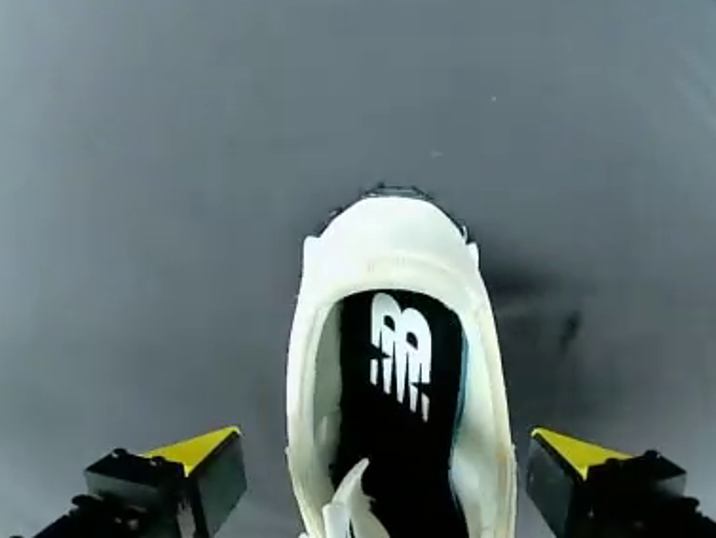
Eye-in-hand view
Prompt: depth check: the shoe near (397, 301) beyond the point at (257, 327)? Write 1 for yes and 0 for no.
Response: 0

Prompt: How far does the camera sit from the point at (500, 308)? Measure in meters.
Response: 0.214 meters

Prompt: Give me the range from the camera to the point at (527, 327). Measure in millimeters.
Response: 214 millimeters

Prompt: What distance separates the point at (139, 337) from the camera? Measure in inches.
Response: 8.8 inches

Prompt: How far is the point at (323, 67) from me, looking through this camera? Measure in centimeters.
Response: 20.8 centimeters

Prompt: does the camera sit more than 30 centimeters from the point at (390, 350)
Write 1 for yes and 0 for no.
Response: 0

